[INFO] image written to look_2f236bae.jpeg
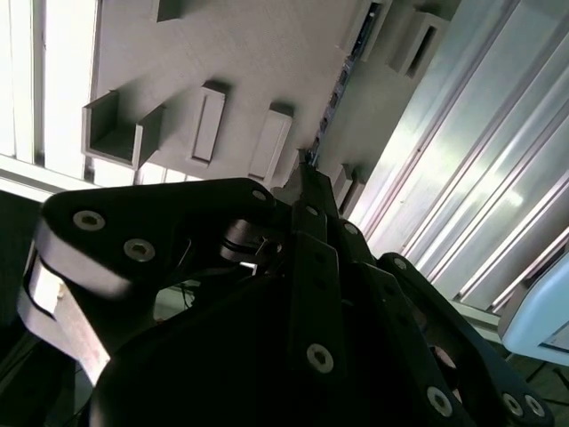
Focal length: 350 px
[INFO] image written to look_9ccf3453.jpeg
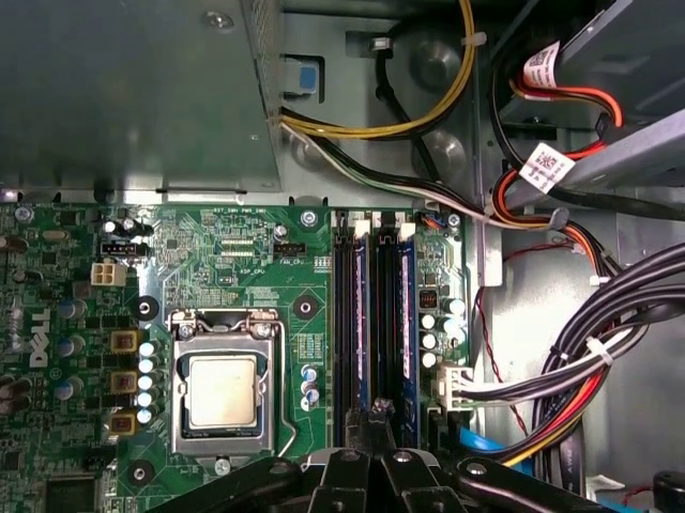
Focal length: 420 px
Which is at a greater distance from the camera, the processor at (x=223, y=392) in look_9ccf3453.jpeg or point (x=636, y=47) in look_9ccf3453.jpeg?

The processor at (x=223, y=392) in look_9ccf3453.jpeg

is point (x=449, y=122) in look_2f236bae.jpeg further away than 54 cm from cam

No

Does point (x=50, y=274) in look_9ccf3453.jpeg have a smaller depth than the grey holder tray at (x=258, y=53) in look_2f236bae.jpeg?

Yes

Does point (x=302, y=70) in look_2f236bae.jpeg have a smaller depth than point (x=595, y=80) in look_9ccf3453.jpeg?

No

